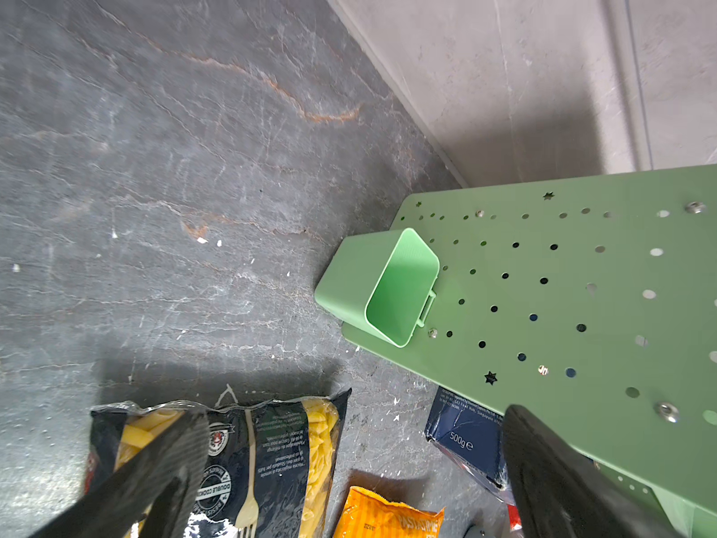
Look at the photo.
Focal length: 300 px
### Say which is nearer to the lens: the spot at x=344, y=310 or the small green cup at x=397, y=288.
the spot at x=344, y=310

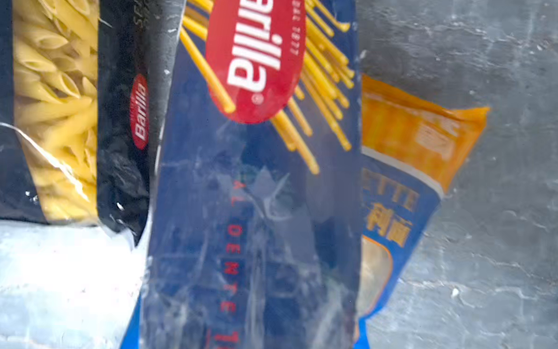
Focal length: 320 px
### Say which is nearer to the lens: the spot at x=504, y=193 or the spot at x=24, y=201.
the spot at x=24, y=201

